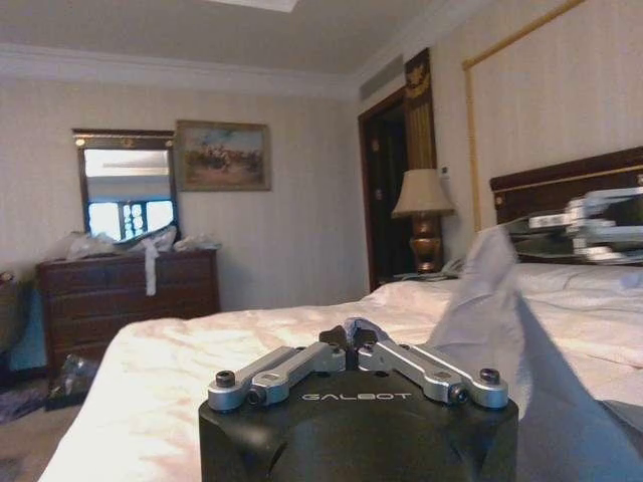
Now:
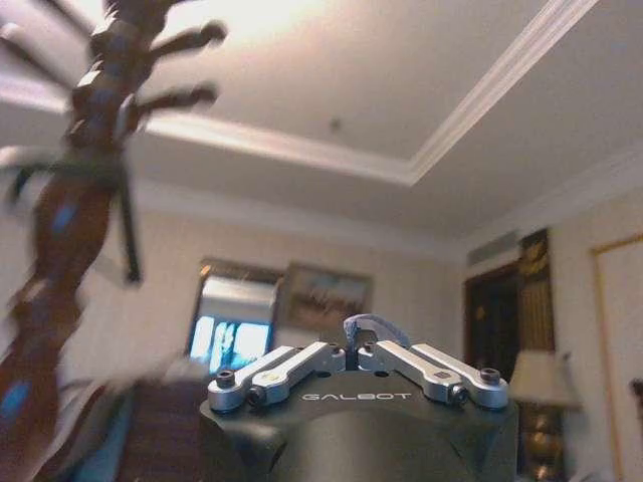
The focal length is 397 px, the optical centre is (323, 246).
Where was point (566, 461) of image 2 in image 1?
[444, 255]
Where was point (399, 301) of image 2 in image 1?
[298, 145]
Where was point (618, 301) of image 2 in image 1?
[484, 111]
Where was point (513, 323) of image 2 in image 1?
[404, 150]
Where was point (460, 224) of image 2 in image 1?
[348, 55]
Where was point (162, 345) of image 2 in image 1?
[57, 229]
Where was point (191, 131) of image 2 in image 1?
out of view
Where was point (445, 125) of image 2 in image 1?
out of view
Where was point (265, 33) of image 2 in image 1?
out of view
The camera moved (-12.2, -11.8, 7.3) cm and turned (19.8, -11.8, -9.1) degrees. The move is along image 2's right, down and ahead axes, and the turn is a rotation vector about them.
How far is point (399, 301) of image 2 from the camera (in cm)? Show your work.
In image 1: (298, 145)
Lens distortion: small
With the camera's turn undone = (298, 145) rotated by (-19.8, 11.8, 9.1) degrees = (385, 288)
Disparity in x = 385 - 399 = -14 px
Pixels from centre = 385 - 323 = 62 px
Depth = (focal length * move right - pixels from centre * move ahead) / disparity = (397 * (-12.2) - 62 * 7.3) / (-14) = (-4843.4 - 452.6) / (-14) = -5296 / (-14) = 378.3 cm
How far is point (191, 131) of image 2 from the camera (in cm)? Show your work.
In image 1: out of view, so can't triangulate
Depth ≈ 275.6 cm
